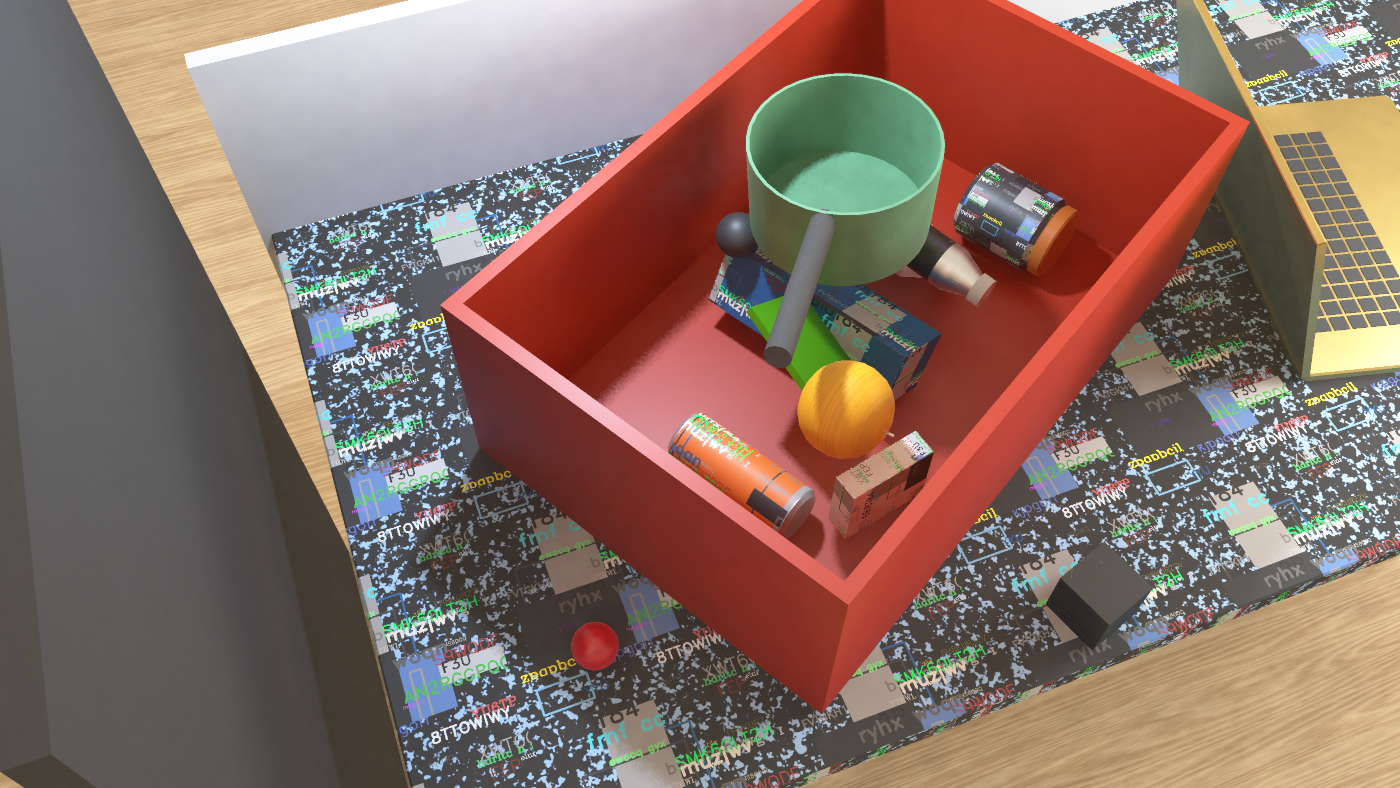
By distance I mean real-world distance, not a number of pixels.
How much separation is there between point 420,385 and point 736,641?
403mm

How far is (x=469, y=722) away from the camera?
1.045 metres

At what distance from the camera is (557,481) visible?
110.4 cm

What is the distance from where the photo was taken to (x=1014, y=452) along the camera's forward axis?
43.20 inches

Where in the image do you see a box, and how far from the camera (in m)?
[880, 484], 1.083 m

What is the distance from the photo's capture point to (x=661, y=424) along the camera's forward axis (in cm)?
120.1

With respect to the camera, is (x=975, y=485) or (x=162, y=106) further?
(x=162, y=106)

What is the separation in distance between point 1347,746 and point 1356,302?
0.798 m

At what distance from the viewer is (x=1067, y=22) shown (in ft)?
4.980

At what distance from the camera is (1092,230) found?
1316 mm

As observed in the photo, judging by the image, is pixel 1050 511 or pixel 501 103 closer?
pixel 1050 511

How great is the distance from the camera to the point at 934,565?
109.2cm

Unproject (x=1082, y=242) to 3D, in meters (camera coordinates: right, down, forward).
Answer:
(0.399, -0.158, 1.326)

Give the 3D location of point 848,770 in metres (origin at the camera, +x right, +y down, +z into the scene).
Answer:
(0.204, 0.517, 1.743)

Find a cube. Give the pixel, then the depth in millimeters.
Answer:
[1098,595], 1051 millimeters

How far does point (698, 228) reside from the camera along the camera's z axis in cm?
127.3

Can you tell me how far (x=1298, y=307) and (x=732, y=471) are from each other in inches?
21.30

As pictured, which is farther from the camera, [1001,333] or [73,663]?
[1001,333]

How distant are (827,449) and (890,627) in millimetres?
172
